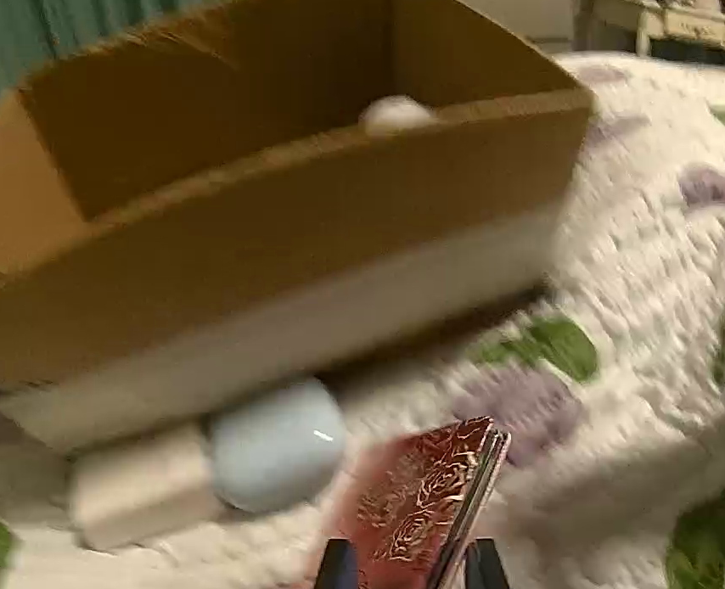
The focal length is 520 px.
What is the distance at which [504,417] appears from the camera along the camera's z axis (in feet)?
0.542

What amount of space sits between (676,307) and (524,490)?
0.329ft

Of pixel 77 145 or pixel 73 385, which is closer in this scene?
pixel 73 385

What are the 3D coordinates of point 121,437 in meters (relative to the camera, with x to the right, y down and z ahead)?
(-0.088, 0.047, 0.171)

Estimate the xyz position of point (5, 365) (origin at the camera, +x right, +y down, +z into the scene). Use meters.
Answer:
(-0.105, 0.013, 0.127)

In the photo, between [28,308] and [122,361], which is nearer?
[28,308]

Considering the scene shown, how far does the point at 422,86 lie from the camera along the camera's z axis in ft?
0.900

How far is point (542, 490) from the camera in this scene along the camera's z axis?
147 mm

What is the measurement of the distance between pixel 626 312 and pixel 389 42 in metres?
0.212

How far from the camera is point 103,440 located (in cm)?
16.8

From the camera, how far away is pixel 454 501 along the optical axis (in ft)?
0.357

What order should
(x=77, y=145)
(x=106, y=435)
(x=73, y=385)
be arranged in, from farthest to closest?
(x=77, y=145) → (x=106, y=435) → (x=73, y=385)

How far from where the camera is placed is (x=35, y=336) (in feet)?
0.412

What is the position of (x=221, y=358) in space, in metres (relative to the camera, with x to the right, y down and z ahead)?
(-0.045, 0.019, 0.161)

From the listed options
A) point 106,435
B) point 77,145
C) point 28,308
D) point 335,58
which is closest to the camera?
point 28,308

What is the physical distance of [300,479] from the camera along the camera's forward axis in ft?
0.528

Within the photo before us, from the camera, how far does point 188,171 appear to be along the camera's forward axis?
1.006ft

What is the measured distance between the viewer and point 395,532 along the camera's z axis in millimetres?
116

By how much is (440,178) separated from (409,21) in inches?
6.49

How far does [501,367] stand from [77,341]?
14.0 cm

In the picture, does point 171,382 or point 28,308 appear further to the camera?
point 171,382

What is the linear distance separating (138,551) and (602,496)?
0.509 ft

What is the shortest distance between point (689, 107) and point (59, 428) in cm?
38.3
